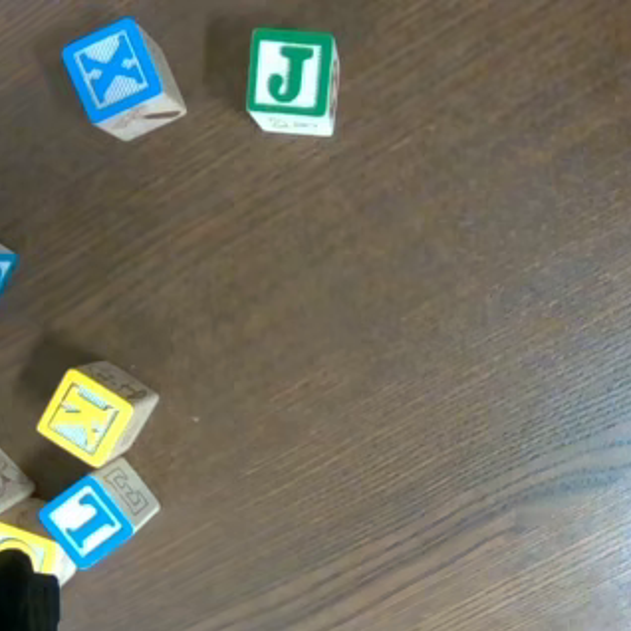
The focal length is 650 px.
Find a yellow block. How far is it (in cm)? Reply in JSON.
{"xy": [86, 417], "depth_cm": 25.5}
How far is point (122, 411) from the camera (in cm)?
25.4
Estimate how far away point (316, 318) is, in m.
0.277
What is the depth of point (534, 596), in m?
0.286
